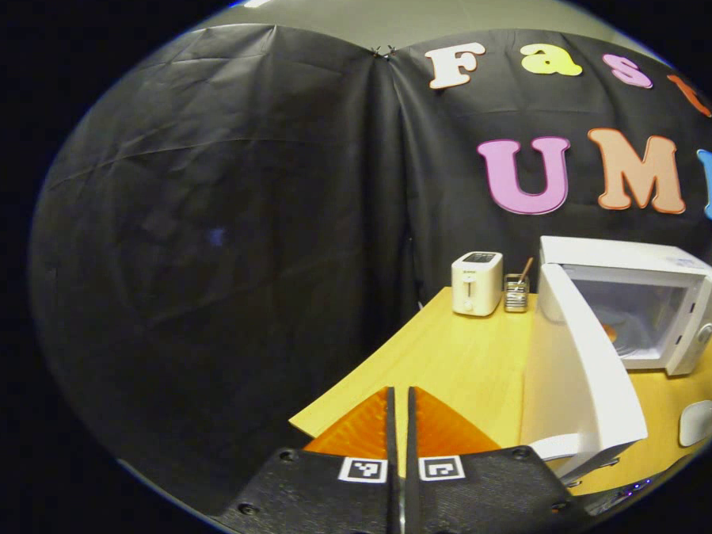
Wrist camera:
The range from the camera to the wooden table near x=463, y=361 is 46.9 centimeters.
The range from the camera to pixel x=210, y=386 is 45.1 centimeters.
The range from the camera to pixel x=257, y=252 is 55.1 centimeters.
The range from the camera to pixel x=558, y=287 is 23.7 centimeters.
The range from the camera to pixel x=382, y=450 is 7.4 centimeters.
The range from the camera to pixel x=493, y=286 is 62.1 centimeters.
